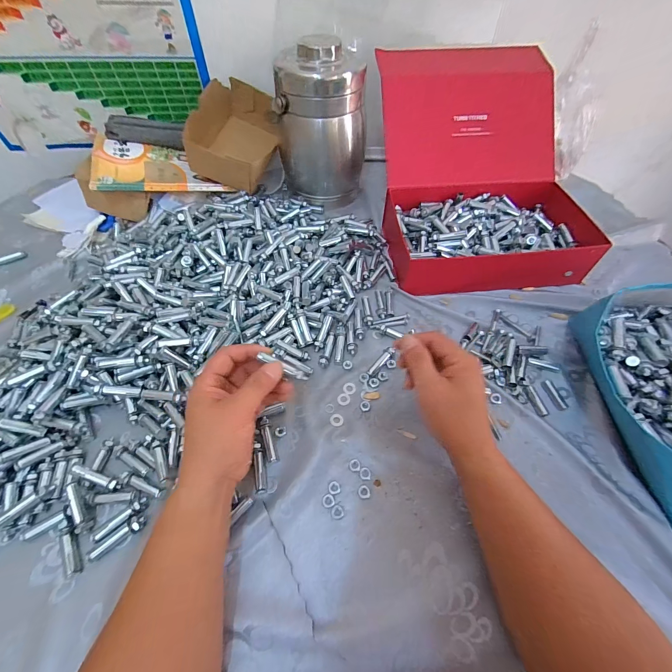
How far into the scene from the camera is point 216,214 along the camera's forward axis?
54.2cm

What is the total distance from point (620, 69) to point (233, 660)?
153.5 centimetres

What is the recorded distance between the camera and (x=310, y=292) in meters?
0.452

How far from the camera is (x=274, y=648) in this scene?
0.880 feet

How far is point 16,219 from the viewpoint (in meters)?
0.589

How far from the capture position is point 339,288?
0.492 m

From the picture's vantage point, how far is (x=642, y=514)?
1.026 ft

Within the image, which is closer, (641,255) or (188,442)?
(188,442)

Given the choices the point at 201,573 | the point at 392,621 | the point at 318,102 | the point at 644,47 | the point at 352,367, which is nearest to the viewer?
the point at 201,573

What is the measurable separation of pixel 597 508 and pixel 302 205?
24.21 inches

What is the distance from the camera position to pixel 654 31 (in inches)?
32.00

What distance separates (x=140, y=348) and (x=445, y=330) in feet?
1.376

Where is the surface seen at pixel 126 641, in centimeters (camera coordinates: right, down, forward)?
(-15.0, 21.8, 22.1)

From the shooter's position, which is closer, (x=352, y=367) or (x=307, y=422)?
(x=307, y=422)

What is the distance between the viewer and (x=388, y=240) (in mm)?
560

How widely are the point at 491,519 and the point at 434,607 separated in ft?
0.327

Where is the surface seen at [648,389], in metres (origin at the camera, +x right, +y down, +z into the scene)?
(0.324, 0.055, 0.321)

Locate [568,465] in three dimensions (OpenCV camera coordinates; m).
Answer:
(0.261, 0.146, 0.348)

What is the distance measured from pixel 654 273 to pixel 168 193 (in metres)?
0.870

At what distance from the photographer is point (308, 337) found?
434mm

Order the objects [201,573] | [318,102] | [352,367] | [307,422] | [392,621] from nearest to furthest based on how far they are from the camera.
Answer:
[201,573], [392,621], [307,422], [352,367], [318,102]

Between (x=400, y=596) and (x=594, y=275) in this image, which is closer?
(x=400, y=596)

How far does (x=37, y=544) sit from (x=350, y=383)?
0.366 m
